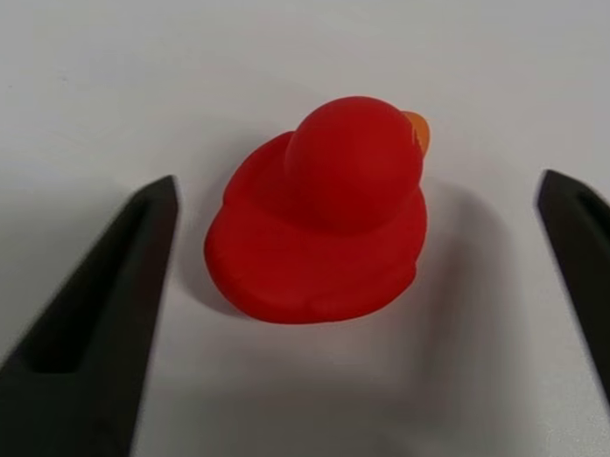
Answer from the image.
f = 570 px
(1) Tell me the distance between the surface at (472, 272) and the surface at (367, 160).
Solution: 4.8 cm.
(2) What's the distance between the surface at (122, 196) and the surface at (80, 238)?
Solution: 1.5 cm.
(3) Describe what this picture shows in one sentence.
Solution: A red toy duck with an orange beak sits on a plain whitish surface between two dark gripper fingers.
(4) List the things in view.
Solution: red toy duck, two dark gripper fingers, whitish surface
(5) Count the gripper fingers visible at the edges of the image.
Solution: two
(6) How long would a straight line from the duck at pixel (321, 219) to the surface at (599, 140) be?
Solution: 8.4 cm.
